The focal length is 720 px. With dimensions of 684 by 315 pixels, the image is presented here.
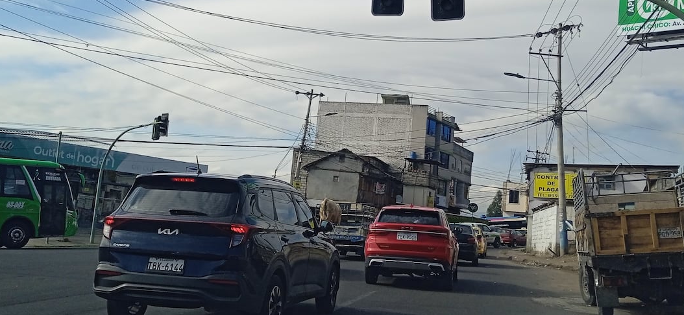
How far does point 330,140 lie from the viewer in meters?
77.9

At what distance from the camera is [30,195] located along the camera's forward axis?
2448 cm

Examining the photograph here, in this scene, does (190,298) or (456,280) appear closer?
(190,298)

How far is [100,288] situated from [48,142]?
38551mm

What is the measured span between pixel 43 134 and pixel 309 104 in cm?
1888

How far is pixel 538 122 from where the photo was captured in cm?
3613

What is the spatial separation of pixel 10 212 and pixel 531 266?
843 inches

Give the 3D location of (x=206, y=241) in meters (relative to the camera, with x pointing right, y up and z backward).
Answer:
(-1.41, -0.87, -7.42)

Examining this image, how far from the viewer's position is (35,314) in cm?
884

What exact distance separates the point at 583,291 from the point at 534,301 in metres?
0.99

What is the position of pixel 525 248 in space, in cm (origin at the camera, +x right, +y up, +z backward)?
(1467, -729, -5830)

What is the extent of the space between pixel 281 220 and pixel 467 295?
724 centimetres

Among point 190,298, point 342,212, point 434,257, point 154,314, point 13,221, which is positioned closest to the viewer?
point 190,298

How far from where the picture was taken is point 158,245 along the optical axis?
24.5ft

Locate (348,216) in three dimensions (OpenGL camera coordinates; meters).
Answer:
(0.33, -3.27, -40.05)

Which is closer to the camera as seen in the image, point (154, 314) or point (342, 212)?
point (154, 314)

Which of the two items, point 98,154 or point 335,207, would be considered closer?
point 335,207

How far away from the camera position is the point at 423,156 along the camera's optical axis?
77076 mm

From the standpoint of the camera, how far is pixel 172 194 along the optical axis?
7867mm

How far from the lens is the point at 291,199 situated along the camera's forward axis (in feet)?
32.3

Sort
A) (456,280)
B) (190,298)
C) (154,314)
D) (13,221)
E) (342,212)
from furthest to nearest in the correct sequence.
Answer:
(342,212), (13,221), (456,280), (154,314), (190,298)

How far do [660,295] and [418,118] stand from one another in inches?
2557

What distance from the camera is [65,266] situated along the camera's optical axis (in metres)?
16.3
